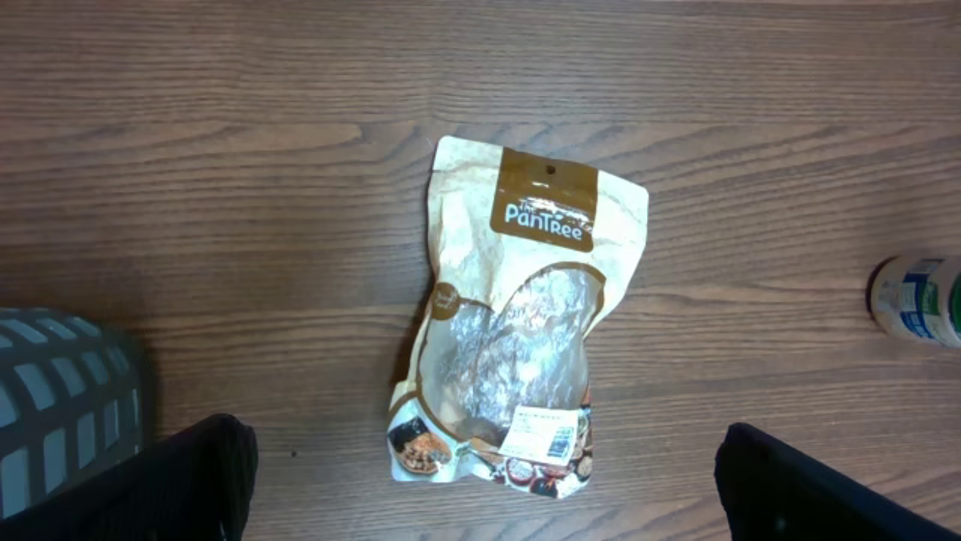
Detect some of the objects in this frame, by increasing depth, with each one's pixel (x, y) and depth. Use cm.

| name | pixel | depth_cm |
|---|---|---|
| gray plastic basket | [77, 394] | 22.5 |
| white brown food pouch | [529, 254] | 30.7 |
| white labeled jar | [915, 298] | 34.6 |

